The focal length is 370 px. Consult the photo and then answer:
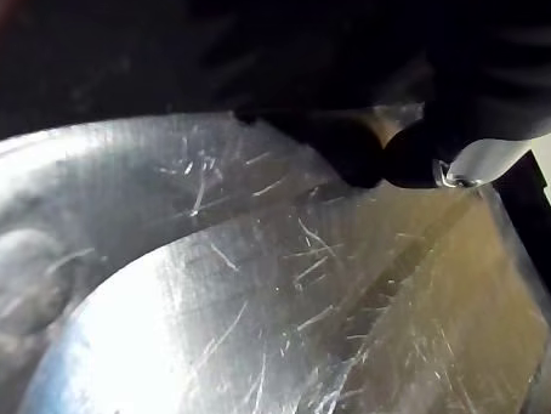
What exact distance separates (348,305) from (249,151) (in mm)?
49

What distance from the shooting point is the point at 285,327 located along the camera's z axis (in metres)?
0.090

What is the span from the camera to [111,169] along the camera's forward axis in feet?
0.257

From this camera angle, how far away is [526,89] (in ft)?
0.173

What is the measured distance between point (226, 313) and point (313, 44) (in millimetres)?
63

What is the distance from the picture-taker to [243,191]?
3.49 inches

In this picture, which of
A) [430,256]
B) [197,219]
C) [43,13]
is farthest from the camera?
[430,256]

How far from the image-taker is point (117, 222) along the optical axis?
78mm

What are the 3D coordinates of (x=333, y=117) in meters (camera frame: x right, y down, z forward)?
(0.015, -0.024, 0.096)

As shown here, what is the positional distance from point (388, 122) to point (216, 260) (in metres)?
0.059

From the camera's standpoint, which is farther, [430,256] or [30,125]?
[430,256]

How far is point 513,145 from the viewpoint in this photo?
6.5 cm

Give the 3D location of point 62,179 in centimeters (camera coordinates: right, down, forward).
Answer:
(-4.2, -0.6, 7.5)

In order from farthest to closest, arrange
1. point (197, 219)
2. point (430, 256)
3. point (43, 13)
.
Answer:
1. point (430, 256)
2. point (197, 219)
3. point (43, 13)

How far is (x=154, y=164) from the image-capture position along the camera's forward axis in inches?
3.22

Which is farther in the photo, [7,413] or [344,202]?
[344,202]

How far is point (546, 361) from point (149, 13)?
16.7cm

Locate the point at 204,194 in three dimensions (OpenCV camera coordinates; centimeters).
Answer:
(-1.6, -0.3, 8.6)

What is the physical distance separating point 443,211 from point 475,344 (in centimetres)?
4.5

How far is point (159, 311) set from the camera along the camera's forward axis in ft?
0.264

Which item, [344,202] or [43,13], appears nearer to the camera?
[43,13]

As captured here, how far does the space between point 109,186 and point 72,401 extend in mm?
40

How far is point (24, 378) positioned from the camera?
69 mm
